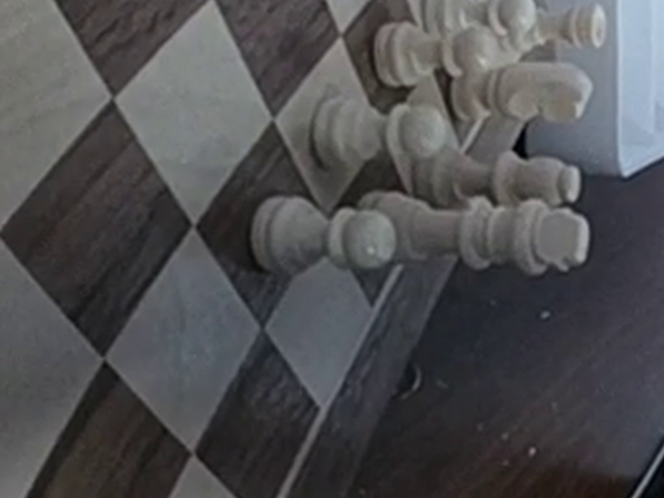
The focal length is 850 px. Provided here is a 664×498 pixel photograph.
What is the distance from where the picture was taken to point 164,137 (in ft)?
0.49

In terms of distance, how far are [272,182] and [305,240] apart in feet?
0.06

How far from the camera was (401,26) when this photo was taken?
7.86 inches

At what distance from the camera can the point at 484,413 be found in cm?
32.7

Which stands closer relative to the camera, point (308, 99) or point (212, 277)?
point (212, 277)

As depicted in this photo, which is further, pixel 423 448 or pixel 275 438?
pixel 423 448

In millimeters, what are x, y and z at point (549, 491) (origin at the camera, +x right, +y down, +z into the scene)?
(108, 122, 403)

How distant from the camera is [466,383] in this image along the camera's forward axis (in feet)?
1.03

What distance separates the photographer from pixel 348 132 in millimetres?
182

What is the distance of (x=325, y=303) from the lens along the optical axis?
0.19m

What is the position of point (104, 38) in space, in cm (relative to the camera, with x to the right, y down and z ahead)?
(-3.8, -3.5, 13.6)

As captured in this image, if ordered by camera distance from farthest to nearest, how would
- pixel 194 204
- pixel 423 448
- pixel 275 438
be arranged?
pixel 423 448
pixel 275 438
pixel 194 204

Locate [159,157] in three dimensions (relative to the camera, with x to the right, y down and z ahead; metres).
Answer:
(-0.031, -0.016, 0.149)

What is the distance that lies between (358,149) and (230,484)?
7.5 centimetres

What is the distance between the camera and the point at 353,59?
7.68 inches

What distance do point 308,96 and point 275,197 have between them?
2.4cm

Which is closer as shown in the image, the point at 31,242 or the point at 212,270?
the point at 31,242

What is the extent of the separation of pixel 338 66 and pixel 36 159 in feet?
0.28

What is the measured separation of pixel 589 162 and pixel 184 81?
218 mm

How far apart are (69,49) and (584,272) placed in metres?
0.34

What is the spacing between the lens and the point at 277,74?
0.570 ft

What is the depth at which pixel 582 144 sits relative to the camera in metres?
0.33

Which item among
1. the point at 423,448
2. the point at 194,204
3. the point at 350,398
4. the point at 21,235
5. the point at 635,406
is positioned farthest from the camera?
the point at 635,406
